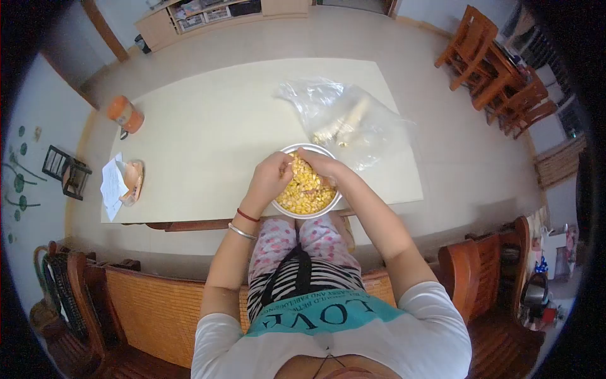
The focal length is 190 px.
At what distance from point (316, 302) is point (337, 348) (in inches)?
4.40

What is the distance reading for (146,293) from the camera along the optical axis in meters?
0.542

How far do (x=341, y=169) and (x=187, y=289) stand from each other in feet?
2.225

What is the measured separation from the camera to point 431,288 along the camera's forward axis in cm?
21.7

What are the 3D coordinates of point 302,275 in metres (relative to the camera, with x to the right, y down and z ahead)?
(0.012, 0.163, 0.375)

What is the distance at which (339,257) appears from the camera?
50.7 cm

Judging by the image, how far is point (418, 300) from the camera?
20.9 centimetres

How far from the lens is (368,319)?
216mm

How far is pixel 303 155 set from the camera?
41.0cm

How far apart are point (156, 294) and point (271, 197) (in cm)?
67.2

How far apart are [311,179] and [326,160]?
0.058 m

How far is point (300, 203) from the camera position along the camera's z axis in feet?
1.423

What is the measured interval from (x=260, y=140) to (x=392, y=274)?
499 mm

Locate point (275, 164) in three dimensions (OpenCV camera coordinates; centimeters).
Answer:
(-4.0, -6.0, 36.3)

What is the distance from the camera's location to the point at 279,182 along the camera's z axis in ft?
1.225

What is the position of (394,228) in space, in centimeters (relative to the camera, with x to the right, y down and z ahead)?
(18.6, 6.2, 33.1)

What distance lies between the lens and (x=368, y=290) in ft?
1.898
